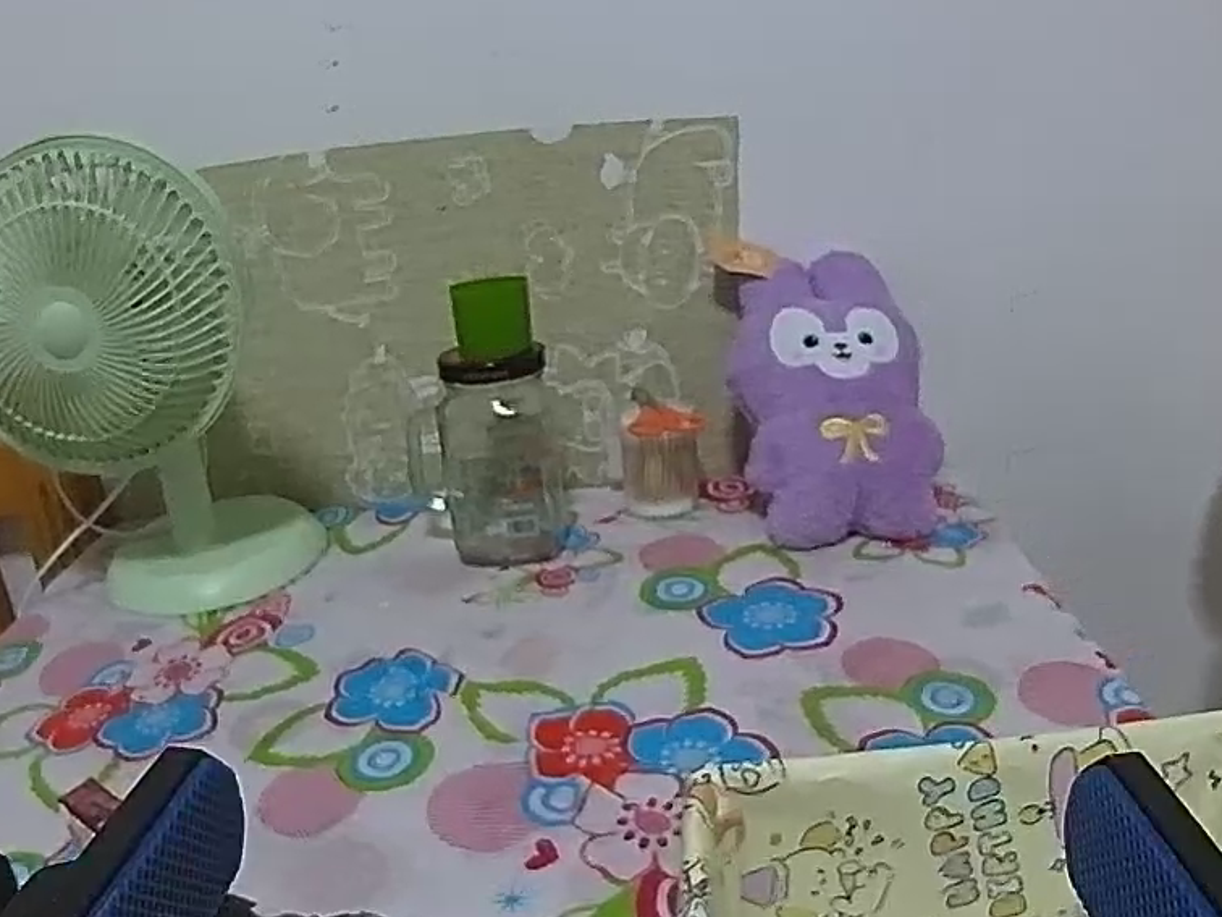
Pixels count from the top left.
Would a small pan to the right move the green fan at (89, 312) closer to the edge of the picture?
yes
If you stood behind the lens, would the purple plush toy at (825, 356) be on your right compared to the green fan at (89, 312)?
yes
